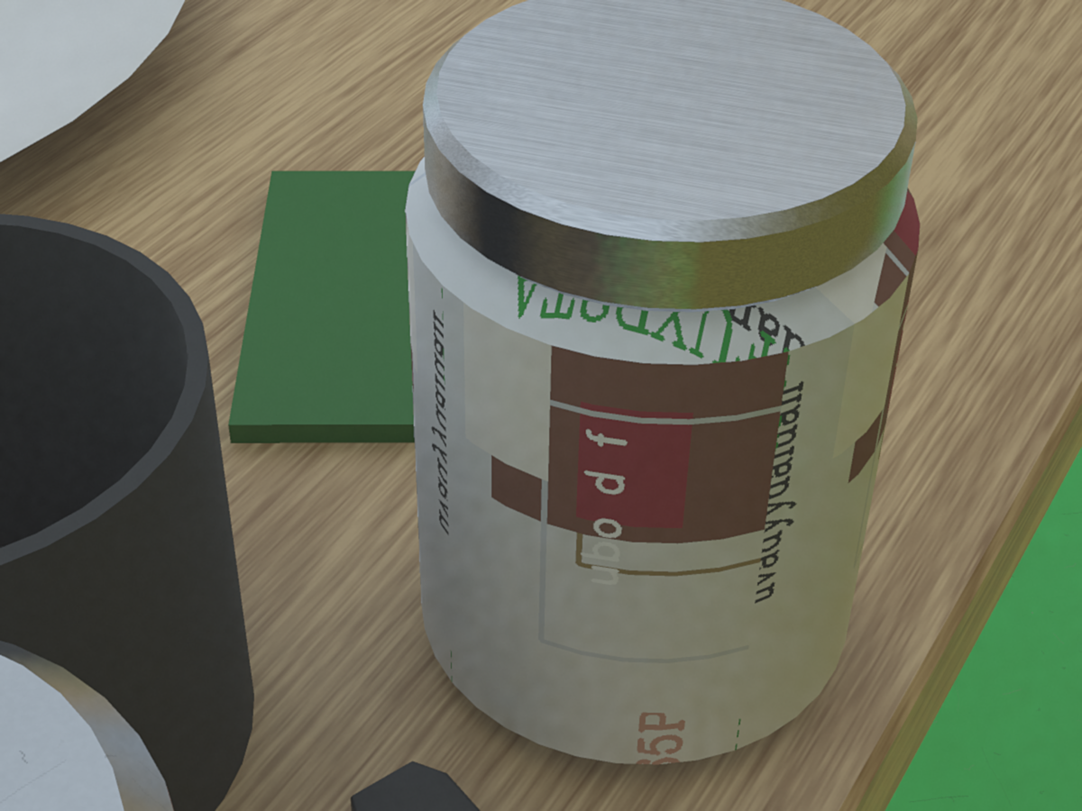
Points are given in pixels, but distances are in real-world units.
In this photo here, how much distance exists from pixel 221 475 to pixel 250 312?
0.121m

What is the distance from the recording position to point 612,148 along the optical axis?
245 millimetres

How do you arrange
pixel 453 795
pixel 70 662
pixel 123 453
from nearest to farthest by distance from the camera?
pixel 70 662 → pixel 453 795 → pixel 123 453

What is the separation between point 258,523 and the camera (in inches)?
13.64

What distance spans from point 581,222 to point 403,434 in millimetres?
138

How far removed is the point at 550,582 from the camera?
10.74 inches

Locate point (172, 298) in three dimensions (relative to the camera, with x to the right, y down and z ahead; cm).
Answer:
(-5.7, -1.6, 27.4)

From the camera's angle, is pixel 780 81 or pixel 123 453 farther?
pixel 123 453

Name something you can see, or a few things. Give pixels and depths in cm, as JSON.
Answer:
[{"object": "jar", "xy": [653, 362], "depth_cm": 24.0}]

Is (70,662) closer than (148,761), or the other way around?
(148,761)

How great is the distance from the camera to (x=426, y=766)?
11.55 inches

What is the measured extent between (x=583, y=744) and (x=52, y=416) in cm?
11.0

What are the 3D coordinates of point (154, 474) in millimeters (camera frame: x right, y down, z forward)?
(-53, 9, 244)

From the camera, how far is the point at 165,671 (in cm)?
26.4

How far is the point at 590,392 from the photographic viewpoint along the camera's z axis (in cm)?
24.6

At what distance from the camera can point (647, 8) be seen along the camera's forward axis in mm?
276

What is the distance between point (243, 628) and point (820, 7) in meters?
0.293

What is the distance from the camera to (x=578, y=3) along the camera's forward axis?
27.7 centimetres
